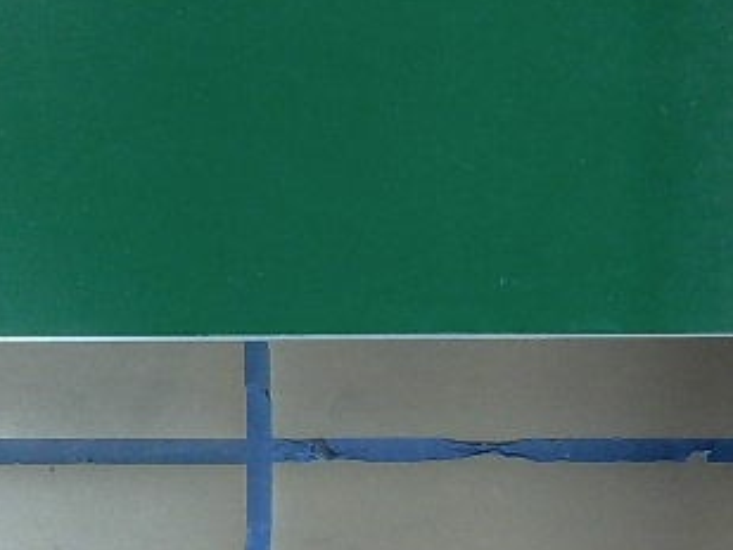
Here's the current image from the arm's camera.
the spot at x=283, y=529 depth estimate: 44 cm
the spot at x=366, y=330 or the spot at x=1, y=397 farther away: the spot at x=1, y=397
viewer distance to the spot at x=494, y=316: 37 cm
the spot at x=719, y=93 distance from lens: 38 cm
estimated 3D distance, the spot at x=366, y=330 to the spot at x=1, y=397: 17 cm
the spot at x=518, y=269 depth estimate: 37 cm
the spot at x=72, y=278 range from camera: 36 cm
